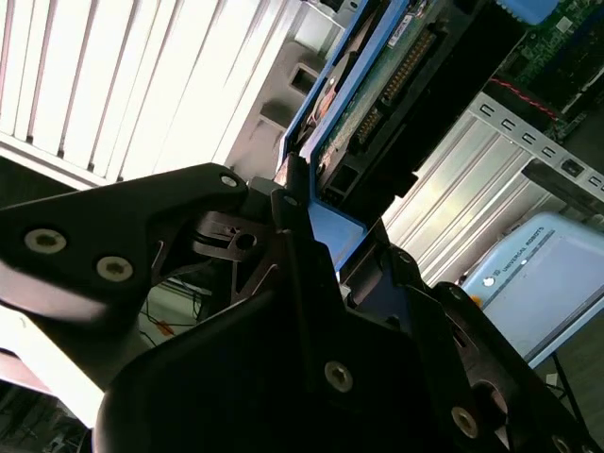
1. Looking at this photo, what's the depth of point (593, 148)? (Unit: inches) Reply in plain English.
Approximately 15.7 in.
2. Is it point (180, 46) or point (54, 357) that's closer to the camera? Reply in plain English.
Point (54, 357) is in front.
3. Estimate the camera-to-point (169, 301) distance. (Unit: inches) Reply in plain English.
Maybe 60.7 in.
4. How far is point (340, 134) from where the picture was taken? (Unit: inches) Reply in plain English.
Looks like 5.5 in.
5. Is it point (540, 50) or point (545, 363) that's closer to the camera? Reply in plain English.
It looks like point (540, 50) is nearer.
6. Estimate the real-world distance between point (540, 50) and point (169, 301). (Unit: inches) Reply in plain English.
It comes to 58.5 in.
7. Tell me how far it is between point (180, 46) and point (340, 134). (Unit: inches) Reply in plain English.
I'd say 14.0 in.
